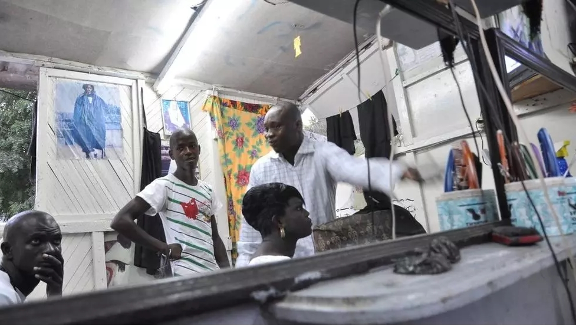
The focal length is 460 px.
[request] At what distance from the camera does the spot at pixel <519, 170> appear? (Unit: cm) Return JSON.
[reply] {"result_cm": 110.9}
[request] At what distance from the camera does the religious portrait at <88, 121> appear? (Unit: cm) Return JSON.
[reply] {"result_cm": 291.5}
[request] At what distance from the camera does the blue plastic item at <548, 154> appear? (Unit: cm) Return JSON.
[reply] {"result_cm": 115.2}
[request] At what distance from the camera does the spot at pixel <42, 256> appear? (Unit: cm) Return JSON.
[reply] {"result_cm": 150.0}
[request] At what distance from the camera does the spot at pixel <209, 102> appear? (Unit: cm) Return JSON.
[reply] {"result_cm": 336.6}
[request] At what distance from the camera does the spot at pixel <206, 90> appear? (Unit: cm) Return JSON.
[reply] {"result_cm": 339.9}
